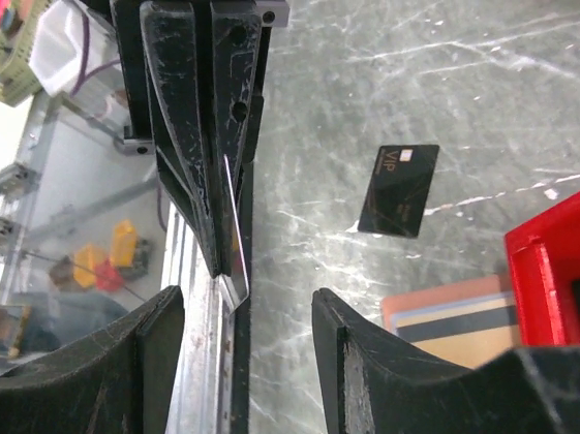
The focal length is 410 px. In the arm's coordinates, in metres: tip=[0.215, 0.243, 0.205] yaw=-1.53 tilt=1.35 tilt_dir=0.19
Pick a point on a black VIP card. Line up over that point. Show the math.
Black VIP card: at (401, 180)
Going straight down, the gripper lands at: (401, 359)
Offset right in the image ~ 0.019 m
Offset up in the image ~ 0.149 m
Image right, in the arm's axes = (cos(yaw), sin(yaw)) = (cos(-1.53), sin(-1.53)) = (0.041, -0.999)
Image up, in the arm's axes = (-sin(yaw), cos(yaw)) = (0.999, 0.041)
Move = offset right * image right + offset up * image up = 0.019 * (0.041, -0.999) + 0.149 * (0.999, 0.041) = (0.150, -0.013) m
New position = tip + move = (0.215, 0.243) + (0.150, -0.013) = (0.365, 0.230) m
Distance to move = sqrt(0.150**2 + (-0.013)**2) = 0.151 m
Lined up before the move (within 0.02 m)? 0.151 >= 0.02, so no
